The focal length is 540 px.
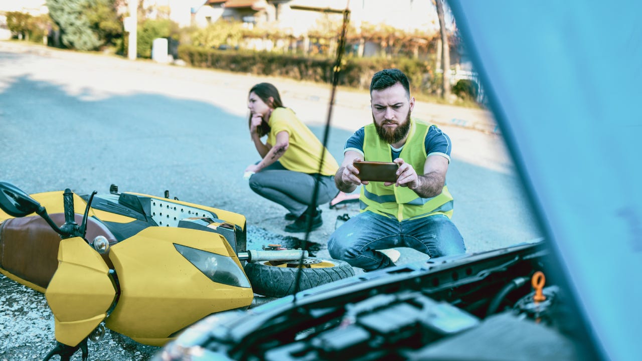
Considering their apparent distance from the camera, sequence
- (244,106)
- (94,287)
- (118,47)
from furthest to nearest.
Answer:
1. (118,47)
2. (244,106)
3. (94,287)

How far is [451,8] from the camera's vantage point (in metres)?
1.24

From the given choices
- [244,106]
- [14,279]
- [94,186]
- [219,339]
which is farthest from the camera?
[244,106]

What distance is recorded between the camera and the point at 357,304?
141 cm

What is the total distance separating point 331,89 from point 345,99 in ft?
35.5

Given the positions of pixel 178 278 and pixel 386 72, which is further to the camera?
pixel 386 72

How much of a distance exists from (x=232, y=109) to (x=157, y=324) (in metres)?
9.37

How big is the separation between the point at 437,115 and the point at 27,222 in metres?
5.10

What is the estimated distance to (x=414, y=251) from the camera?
4.30 m

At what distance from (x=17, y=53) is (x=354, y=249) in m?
22.1

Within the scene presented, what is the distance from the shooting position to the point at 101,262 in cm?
207

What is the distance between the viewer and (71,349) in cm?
204

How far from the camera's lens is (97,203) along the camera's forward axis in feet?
9.59

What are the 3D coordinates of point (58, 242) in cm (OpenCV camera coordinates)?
(-122, 29, 253)

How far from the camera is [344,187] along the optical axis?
306 cm

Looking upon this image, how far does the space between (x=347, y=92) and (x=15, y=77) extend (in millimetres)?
8218

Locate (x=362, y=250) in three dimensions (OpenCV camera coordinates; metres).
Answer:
(0.25, 0.41, 3.21)

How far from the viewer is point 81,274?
79.8 inches

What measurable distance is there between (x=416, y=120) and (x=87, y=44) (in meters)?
26.9

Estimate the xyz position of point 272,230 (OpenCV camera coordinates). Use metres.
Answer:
(-0.41, 0.42, 4.56)

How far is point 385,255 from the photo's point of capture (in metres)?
3.32

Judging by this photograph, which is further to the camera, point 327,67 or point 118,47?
point 118,47
